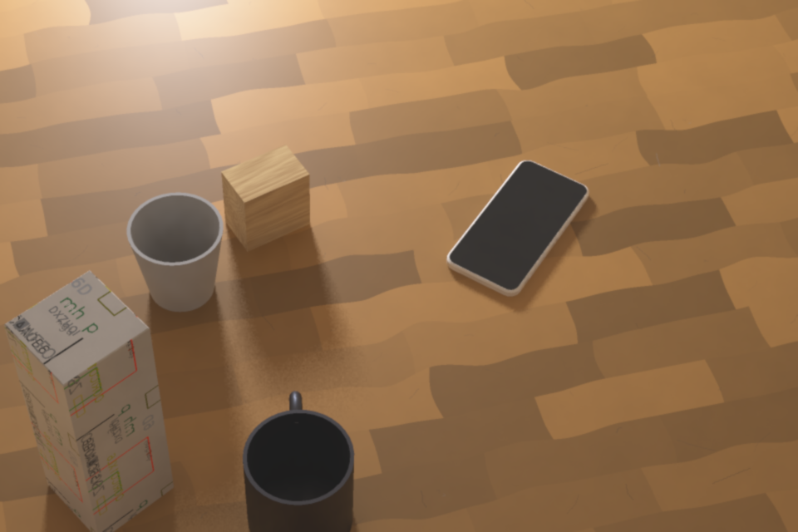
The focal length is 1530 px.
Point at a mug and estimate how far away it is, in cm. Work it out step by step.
Pixel: (298, 472)
Opposite edges: (243, 461), (353, 461)
Apparent span = 353 - 243 = 110 px
Physical span: about 8.2 cm
Distance = focal length * physical span / apparent span = 1530 * 8.2 / 110 = 114.1 cm
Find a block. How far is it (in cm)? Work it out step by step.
Pixel: (266, 197)
Opposite edges: (251, 159), (283, 235)
Apparent span = sqrt((283 - 251)^2 + (235 - 159)^2) = 82 px
Physical span: about 7.6 cm
Distance = focal length * physical span / apparent span = 1530 * 7.6 / 82 = 141.8 cm
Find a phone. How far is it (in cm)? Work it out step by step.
Pixel: (518, 228)
Opposite edges: (487, 204), (549, 250)
Apparent span = sqrt((549 - 487)^2 + (250 - 204)^2) = 77 px
Physical span: about 7.3 cm
Distance = focal length * physical span / apparent span = 1530 * 7.3 / 77 = 145.1 cm
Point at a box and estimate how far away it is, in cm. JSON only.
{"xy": [93, 402], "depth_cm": 104.3}
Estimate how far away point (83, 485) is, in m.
1.109
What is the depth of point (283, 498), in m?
1.193
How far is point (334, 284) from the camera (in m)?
1.334
